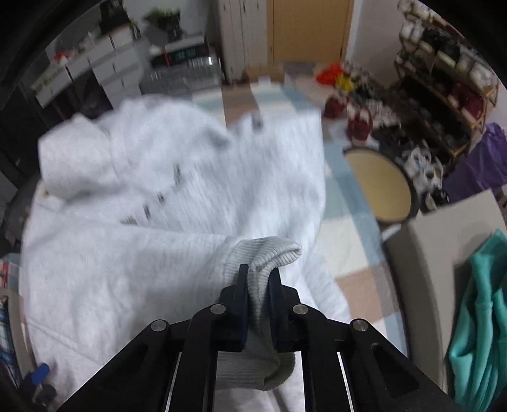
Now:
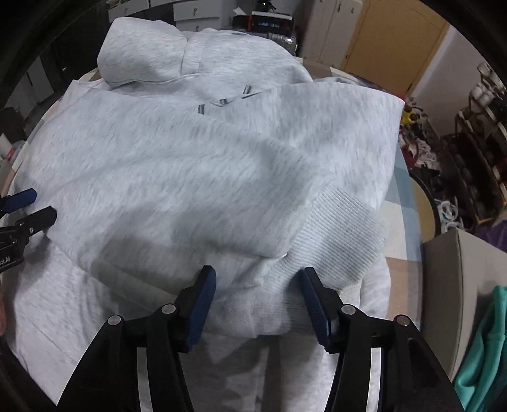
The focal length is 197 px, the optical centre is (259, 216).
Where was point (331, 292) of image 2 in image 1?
on the gripper
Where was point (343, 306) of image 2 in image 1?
on the gripper
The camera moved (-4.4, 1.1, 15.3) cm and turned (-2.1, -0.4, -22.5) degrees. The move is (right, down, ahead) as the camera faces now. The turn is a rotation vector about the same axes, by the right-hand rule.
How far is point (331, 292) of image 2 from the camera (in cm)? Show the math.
Same point in image 1: it moves with the camera, so can't triangulate
Depth by eye ≈ 8.4 cm
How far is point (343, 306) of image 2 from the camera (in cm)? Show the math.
Same point in image 1: it moves with the camera, so can't triangulate
Depth by eye ≈ 7.2 cm
